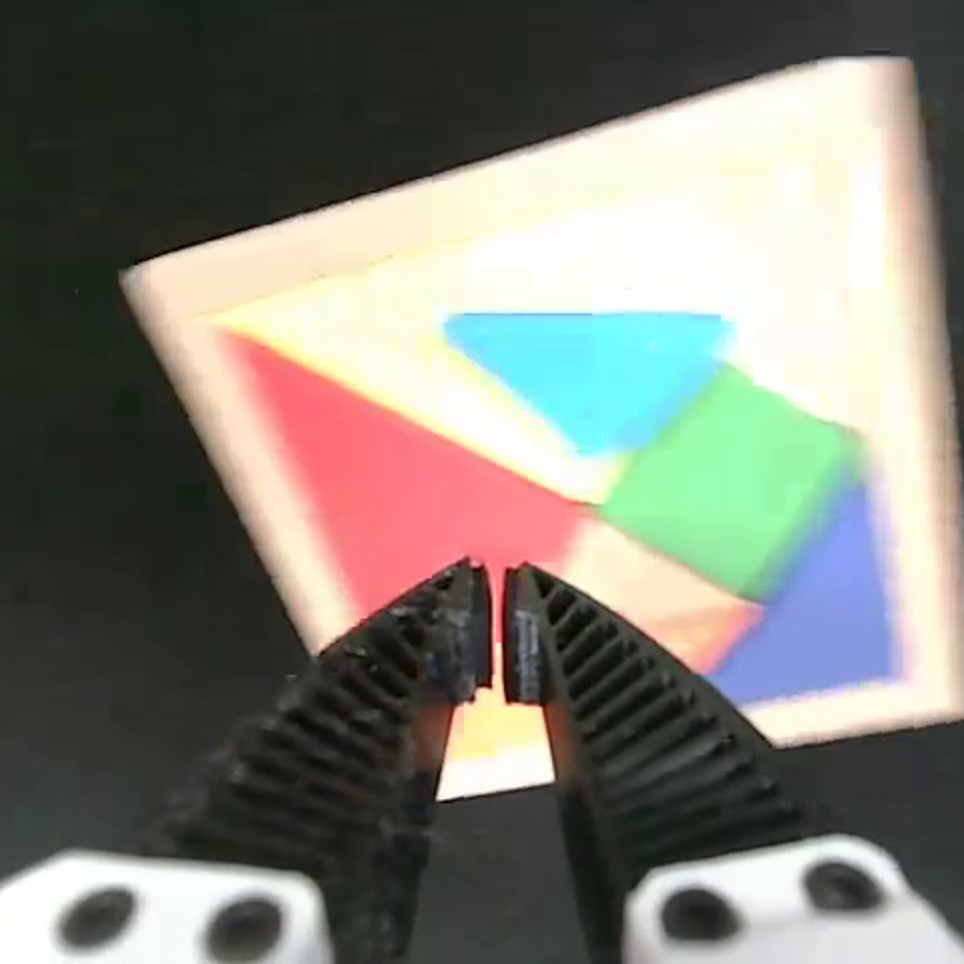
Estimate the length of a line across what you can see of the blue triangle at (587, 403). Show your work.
True size ≈ 2.6 cm
Opposite edges: (587, 314), (588, 455)
Size in the image = √((588 - 587)² + (455 - 314)²) = 141 px
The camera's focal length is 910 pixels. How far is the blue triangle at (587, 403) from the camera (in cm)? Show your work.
Depth = focal length × true size / size in the image = 910 × 2.6 / 141 = 16.8 cm
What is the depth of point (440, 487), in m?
0.171
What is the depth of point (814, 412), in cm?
16.6
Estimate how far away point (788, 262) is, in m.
0.154
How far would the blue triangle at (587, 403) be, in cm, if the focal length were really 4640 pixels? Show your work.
Depth = focal length × true size / size in the image = 4640 × 2.6 / 141 = 85.6 cm
